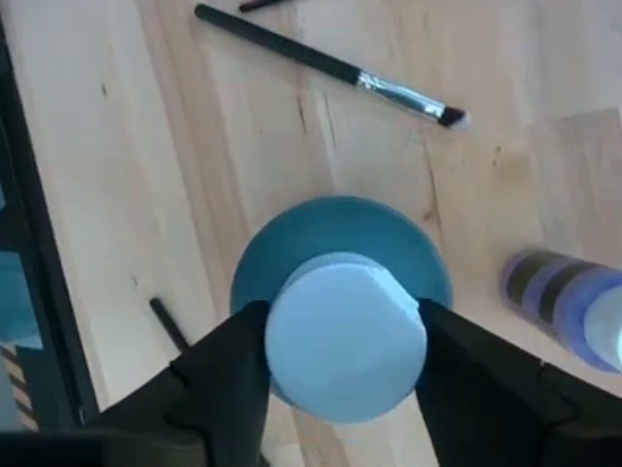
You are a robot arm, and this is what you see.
Does the purple bottle seen at (606, 320) fail to be farther from the lens than the blue bottle seen at (341, 329)?
Answer: no
Leaving out the nearer of the purple bottle seen at (606, 320) and the blue bottle seen at (341, 329) to the camera, is the purple bottle seen at (606, 320) the one left?
Answer: yes
Which direction, left or right, is a sideways-moving arm going if it passes over the purple bottle seen at (606, 320) before the blue bottle seen at (341, 329)?
Answer: left
